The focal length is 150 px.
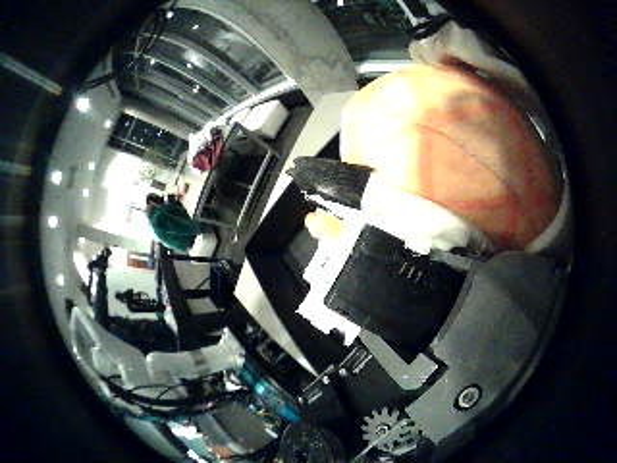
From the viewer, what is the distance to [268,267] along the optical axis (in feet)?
1.12

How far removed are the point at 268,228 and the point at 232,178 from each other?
7.030ft

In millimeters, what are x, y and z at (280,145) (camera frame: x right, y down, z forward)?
(-317, -1033, 1653)

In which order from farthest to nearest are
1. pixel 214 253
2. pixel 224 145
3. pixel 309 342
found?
1. pixel 214 253
2. pixel 224 145
3. pixel 309 342

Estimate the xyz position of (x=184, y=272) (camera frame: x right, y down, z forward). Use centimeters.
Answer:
(-261.7, 96.6, 245.1)

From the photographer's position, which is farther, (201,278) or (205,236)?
(201,278)

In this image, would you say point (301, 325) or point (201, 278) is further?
point (201, 278)

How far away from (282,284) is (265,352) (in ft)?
1.04

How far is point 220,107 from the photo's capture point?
3004 millimetres

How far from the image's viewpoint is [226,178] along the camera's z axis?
2.14 meters

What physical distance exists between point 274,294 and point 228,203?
1981mm

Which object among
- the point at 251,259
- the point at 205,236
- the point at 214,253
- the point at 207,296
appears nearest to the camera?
the point at 251,259

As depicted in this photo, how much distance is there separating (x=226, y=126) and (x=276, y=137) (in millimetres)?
736

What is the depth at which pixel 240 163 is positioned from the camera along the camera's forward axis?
2.03 metres

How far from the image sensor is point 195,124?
350.4 centimetres

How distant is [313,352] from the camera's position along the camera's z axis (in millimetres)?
216

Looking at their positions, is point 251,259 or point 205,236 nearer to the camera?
point 251,259

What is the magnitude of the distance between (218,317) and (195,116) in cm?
574.6

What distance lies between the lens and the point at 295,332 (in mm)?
234

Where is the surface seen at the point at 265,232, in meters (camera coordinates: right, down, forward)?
(-0.096, 0.010, 0.336)

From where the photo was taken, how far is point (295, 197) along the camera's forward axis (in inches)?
12.44

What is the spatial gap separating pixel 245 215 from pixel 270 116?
1.25 meters

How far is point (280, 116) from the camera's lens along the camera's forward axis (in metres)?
1.54
